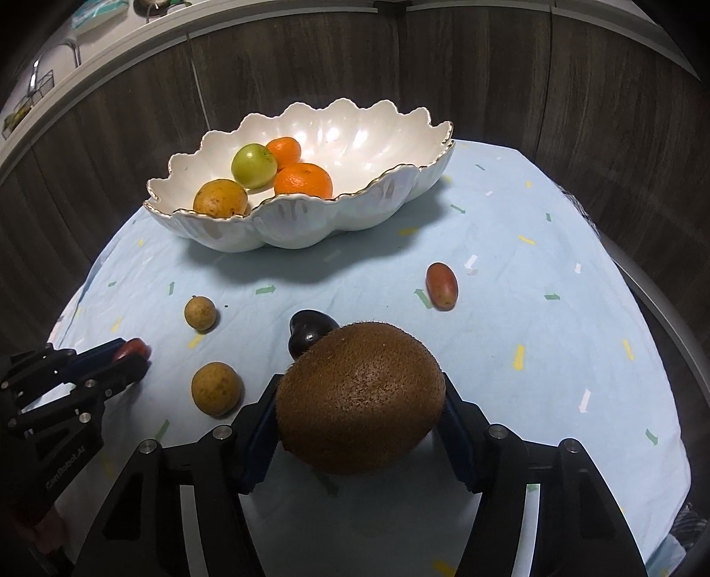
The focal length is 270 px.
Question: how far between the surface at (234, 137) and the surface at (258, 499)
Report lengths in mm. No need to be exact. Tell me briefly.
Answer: Somewhere around 362 mm.

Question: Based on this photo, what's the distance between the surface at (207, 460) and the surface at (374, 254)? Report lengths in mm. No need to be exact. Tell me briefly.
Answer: Approximately 159 mm.

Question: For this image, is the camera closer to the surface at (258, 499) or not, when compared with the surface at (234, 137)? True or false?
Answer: true

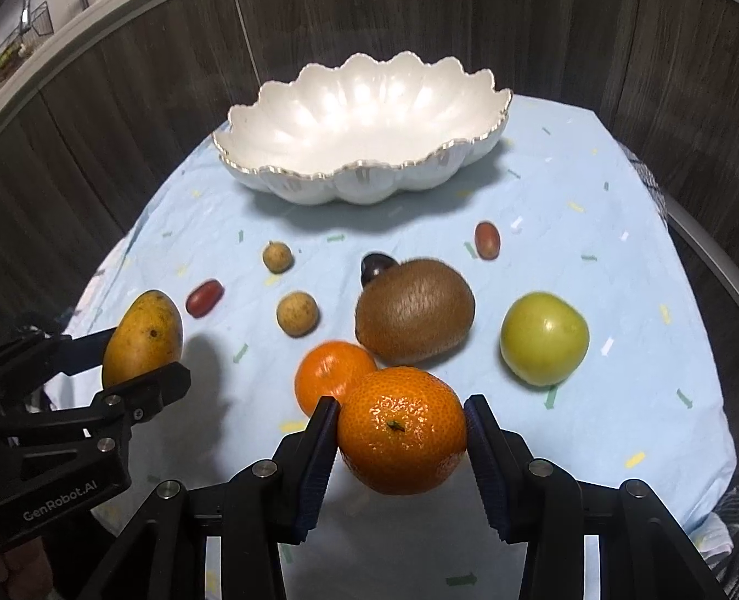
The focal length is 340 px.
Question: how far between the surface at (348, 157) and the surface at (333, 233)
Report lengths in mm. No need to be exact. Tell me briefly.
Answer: Somewhere around 105 mm.

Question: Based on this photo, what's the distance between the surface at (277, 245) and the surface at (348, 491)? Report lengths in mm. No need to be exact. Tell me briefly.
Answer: Approximately 170 mm.

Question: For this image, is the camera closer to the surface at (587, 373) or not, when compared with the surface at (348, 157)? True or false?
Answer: true

